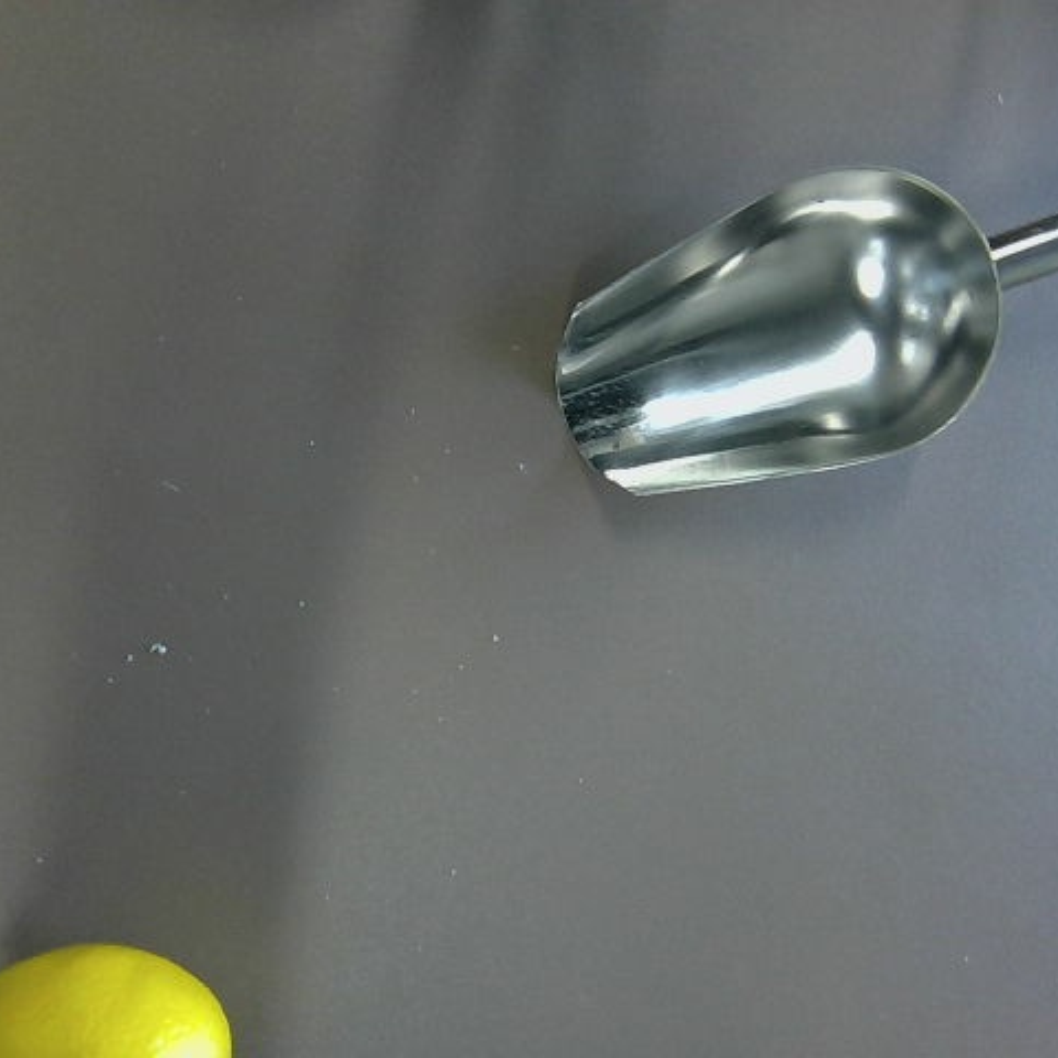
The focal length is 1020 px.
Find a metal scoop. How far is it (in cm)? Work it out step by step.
Location: (787, 364)
Edge pixels: (882, 171), (934, 431)
Size in pixels = √((934 - 882)² + (431 - 171)²) = 265 px
Real size ≈ 8.9 cm
Depth = focal length · real size / size in pixels = 1020 · 8.9 / 265 = 34.3 cm
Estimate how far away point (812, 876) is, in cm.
38.3
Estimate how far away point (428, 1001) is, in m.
0.373
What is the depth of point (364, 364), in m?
0.365
